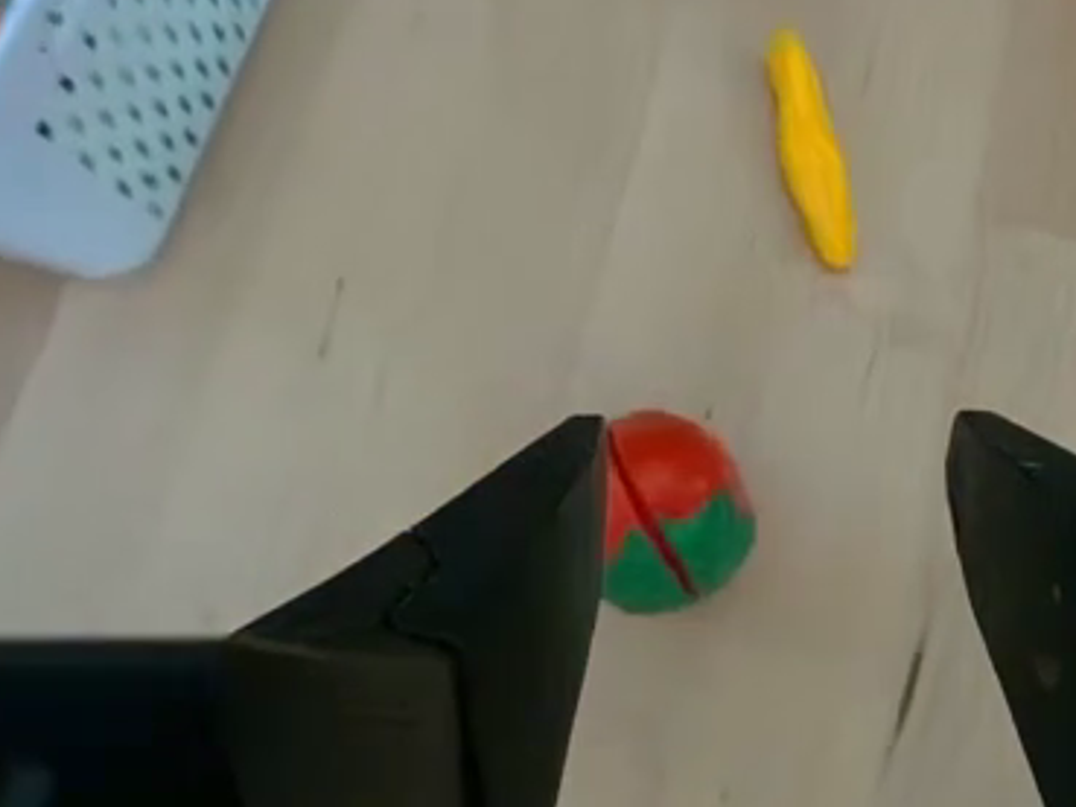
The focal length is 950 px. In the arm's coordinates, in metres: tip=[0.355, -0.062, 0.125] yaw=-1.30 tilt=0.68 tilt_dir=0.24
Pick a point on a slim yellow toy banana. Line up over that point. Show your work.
Slim yellow toy banana: at (812, 150)
Spot straight below the gripper: (714, 535)
Gap right in the picture: about 0.028 m
Gap up in the picture: about 0.101 m
Picture right, in the arm's axes = (cos(yaw), sin(yaw)) = (cos(-1.30), sin(-1.30)) = (0.267, -0.964)
Picture up, in the arm's axes = (-sin(yaw), cos(yaw)) = (0.964, 0.267)
Move = gap right * picture right + gap up * picture up = 0.028 * (0.267, -0.964) + 0.101 * (0.964, 0.267) = (0.105, 0.000) m
New position = tip + move = (0.355, -0.062) + (0.105, 0.000) = (0.460, -0.062) m
Distance to move = sqrt(0.105^2 + 0.000^2) = 0.105 m
Already lined up (within 0.02 m)? 0.105 >= 0.02, so no
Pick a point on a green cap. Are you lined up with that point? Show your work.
Green cap: at (672, 508)
Spot straight below the gripper: (714, 535)
Gap right in the picture: about -0.009 m
Gap up in the picture: about 0.005 m
Picture right, in the arm's axes = (cos(yaw), sin(yaw)) = (cos(-1.30), sin(-1.30)) = (0.267, -0.964)
Picture up, in the arm's axes = (-sin(yaw), cos(yaw)) = (0.964, 0.267)
Move = gap right * picture right + gap up * picture up = -0.009 * (0.267, -0.964) + 0.005 * (0.964, 0.267) = (0.002, 0.010) m
New position = tip + move = (0.355, -0.062) + (0.002, 0.010) = (0.357, -0.052) m
Distance to move = sqrt(0.002^2 + 0.010^2) = 0.010 m
Lined up (within 0.02 m)? 0.010 < 0.02, so yes
